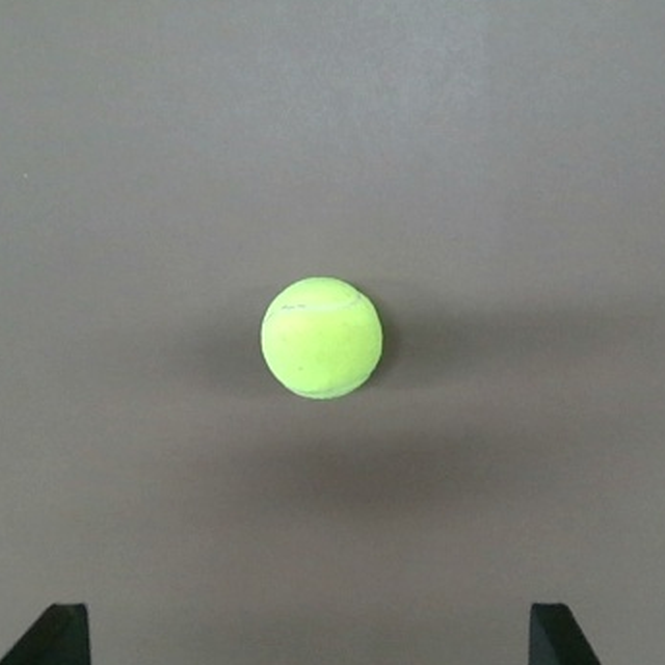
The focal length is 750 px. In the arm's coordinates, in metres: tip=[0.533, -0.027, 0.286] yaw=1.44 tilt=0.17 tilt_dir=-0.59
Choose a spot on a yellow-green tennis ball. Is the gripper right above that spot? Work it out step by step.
Yellow-green tennis ball: at (320, 326)
Spot straight below the gripper: (372, 341)
Gap right in the picture ≈ -0.027 m
Gap up in the picture ≈ 0.011 m
Picture right, in the arm's axes = (cos(yaw), sin(yaw)) = (cos(1.44), sin(1.44)) = (0.130, 0.991)
Picture up, in the arm's axes = (-sin(yaw), cos(yaw)) = (-0.991, 0.130)
Move = gap right × picture right + gap up × picture up = -0.027 × (0.130, 0.991) + 0.011 × (-0.991, 0.130) = (-0.014, -0.025) m
Goal = tip + move = (0.533, -0.027) + (-0.014, -0.025) = (0.519, -0.052) m
Distance to move = √((-0.014)² + (-0.025)²) = 0.029 m
Lined up (within 0.02 m)? 0.029 ≥ 0.02, so no
